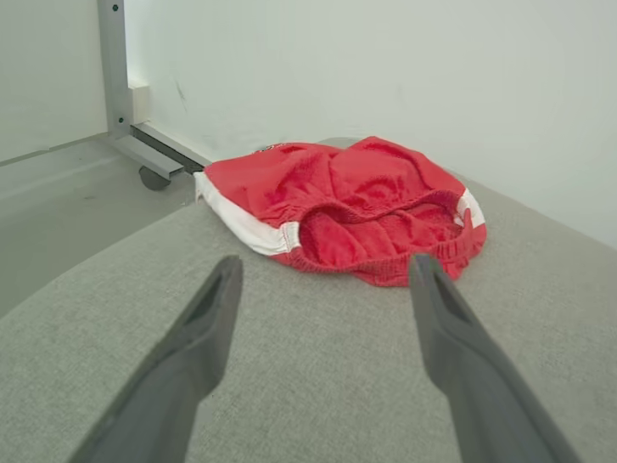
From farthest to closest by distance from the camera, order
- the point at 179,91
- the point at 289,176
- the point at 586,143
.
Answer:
the point at 179,91, the point at 586,143, the point at 289,176

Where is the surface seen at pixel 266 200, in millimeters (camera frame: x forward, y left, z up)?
(314, 31, 24)

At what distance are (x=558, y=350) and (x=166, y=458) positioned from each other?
11.06 inches

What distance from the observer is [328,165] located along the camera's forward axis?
36.0 cm

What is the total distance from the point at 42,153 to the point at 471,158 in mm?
771

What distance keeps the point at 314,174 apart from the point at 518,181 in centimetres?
40.5

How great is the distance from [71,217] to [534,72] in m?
0.819

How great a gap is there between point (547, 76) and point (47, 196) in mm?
896

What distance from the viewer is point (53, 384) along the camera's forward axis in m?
0.210

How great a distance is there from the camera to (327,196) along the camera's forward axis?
31.3 cm

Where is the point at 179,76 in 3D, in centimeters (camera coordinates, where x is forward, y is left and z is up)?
(86.5, 26.4, 31.7)

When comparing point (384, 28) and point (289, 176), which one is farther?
point (384, 28)

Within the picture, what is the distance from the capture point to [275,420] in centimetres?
20.3

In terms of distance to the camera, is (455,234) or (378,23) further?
(378,23)

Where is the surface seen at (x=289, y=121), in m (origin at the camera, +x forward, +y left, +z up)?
(0.772, 0.034, 0.203)

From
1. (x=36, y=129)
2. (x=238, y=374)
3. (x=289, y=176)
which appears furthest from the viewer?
(x=36, y=129)

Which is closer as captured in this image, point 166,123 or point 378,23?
point 378,23

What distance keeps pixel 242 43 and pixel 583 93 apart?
1.826ft

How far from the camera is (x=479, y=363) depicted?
2.79 inches

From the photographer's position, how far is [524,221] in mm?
417

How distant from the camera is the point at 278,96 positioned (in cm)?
76.6

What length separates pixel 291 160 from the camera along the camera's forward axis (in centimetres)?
35.5

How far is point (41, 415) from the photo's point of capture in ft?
0.647
